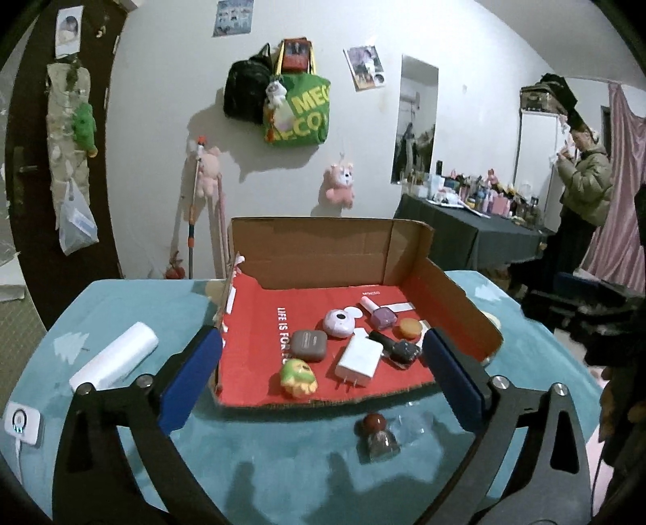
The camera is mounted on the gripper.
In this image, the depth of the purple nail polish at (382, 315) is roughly 37.7 centimetres.
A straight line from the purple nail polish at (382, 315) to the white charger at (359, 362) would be 11.7 centimetres long.
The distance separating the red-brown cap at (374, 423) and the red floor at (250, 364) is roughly 16.0 centimetres.
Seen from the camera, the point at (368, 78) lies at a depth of 114.1 centimetres.
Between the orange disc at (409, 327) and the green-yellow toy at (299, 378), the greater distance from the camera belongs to the orange disc.
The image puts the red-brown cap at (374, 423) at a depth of 20.6 centimetres.
